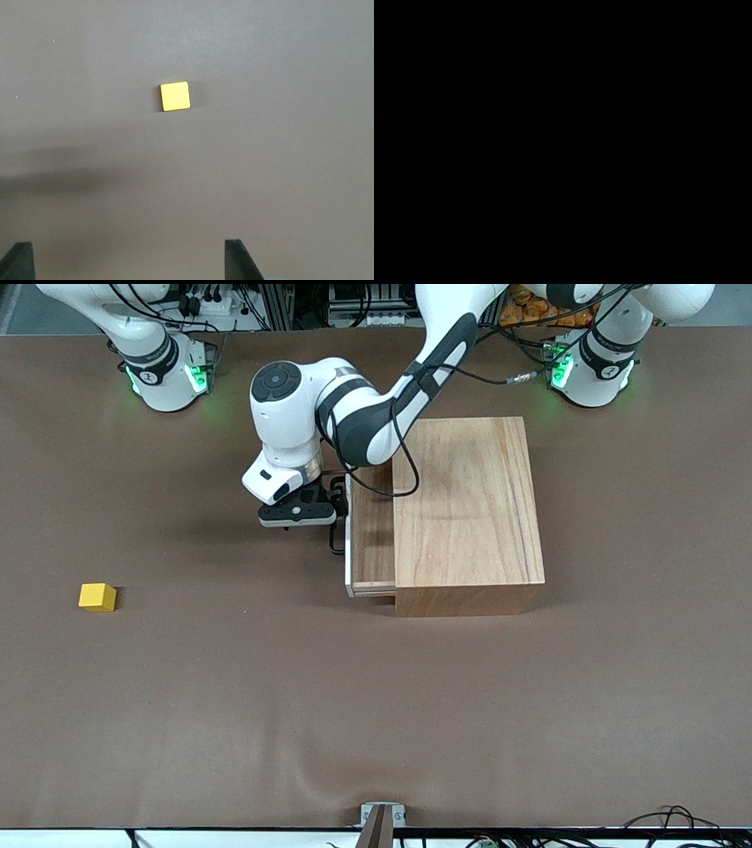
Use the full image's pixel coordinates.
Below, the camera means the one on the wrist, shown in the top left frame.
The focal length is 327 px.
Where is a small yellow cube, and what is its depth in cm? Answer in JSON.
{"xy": [175, 96], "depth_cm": 63.2}
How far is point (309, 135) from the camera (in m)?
0.67
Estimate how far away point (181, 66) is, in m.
0.65
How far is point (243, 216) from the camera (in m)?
0.70
